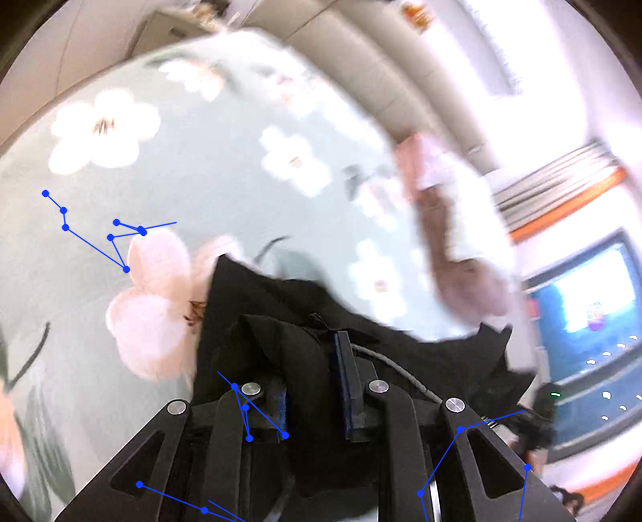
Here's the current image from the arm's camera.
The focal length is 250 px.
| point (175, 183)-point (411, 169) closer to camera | Point (175, 183) |
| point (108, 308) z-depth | 8.1 inches |
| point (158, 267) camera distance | 10.5 inches |
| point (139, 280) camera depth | 9.6 inches |
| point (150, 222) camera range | 10.8 inches |
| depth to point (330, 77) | 41.3 inches |
